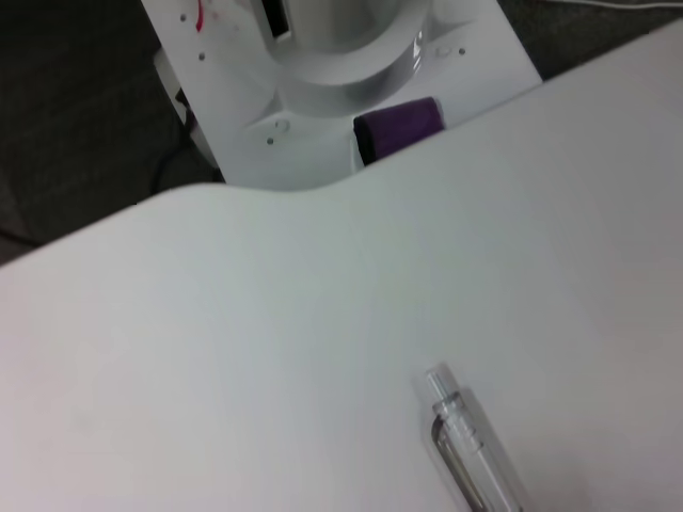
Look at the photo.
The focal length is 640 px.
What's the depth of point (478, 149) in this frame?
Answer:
24.6 centimetres
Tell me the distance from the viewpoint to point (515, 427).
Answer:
22.9 centimetres
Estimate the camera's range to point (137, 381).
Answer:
23.7 centimetres
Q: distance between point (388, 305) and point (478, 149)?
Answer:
6.9 centimetres
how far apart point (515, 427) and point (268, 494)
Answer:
9.0 centimetres
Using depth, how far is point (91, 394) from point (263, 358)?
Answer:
6.4 centimetres
